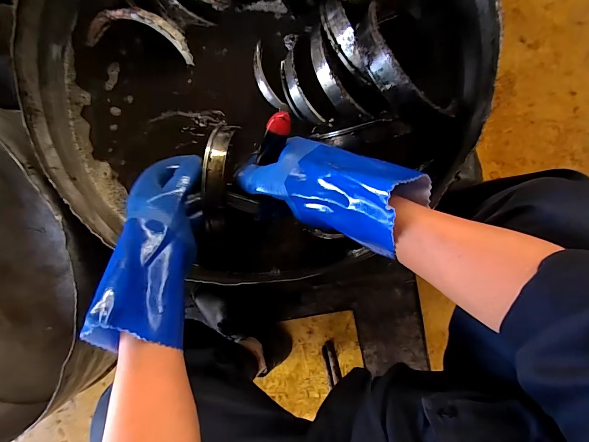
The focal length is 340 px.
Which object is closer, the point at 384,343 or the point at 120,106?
the point at 120,106

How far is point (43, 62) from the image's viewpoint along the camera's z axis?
0.487 metres

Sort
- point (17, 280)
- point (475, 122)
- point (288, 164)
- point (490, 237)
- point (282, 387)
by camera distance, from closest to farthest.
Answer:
point (490, 237) → point (288, 164) → point (475, 122) → point (17, 280) → point (282, 387)

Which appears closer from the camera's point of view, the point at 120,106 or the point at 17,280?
the point at 120,106

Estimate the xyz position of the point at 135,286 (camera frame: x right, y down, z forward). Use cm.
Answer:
(-15.3, 6.4, 32.5)

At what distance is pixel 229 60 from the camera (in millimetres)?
502

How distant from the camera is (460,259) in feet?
0.883

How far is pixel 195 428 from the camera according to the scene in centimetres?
33.1

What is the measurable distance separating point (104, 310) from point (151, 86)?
1.188ft

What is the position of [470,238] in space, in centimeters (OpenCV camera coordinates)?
(14.1, 1.4, 27.0)

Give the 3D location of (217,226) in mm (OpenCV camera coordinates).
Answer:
(-106, 9, 469)

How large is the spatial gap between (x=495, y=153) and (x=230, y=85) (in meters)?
0.600

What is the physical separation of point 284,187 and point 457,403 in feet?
0.804

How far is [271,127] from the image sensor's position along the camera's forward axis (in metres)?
0.348

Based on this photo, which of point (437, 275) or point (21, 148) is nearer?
point (437, 275)

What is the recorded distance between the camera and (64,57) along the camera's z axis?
514mm

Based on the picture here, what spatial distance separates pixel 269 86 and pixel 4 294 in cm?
71.4

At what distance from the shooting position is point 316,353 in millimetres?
830

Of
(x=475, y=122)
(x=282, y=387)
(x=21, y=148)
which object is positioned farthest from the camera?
(x=282, y=387)

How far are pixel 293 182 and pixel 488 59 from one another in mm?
280

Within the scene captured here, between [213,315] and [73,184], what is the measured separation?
42.2 centimetres

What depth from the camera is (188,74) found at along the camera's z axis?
50.8 centimetres

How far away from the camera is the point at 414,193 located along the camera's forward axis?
0.331 meters
